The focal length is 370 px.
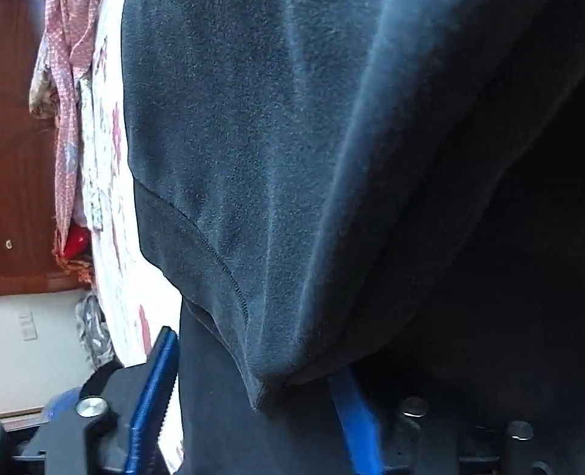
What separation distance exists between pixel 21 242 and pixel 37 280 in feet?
0.71

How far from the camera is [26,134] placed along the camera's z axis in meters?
1.49

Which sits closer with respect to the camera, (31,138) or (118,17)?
(118,17)

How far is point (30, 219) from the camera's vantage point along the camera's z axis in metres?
1.56

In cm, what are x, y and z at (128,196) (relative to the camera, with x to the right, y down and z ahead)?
(-21.5, -5.5, 46.0)

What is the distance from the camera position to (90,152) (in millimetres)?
901

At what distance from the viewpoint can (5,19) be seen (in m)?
1.29

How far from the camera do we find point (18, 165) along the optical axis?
1492 mm

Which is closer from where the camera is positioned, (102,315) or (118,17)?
(118,17)

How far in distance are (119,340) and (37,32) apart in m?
1.70

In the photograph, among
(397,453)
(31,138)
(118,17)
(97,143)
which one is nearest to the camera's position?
(397,453)

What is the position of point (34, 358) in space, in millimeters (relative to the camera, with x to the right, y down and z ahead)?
(-1472, 705, 1706)

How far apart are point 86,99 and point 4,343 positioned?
1620 mm

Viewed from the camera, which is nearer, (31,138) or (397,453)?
(397,453)

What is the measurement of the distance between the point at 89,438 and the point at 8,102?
6.775ft

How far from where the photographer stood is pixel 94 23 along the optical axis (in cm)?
67.4

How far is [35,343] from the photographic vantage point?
1702mm

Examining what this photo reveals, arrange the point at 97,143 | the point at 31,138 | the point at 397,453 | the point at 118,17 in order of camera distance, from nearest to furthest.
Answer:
1. the point at 397,453
2. the point at 118,17
3. the point at 97,143
4. the point at 31,138

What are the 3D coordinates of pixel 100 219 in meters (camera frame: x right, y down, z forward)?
(-0.489, -0.050, 0.872)

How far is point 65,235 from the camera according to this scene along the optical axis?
4.056ft

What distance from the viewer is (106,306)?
3.520 feet

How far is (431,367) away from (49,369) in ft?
7.63

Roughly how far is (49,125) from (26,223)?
52.3 centimetres
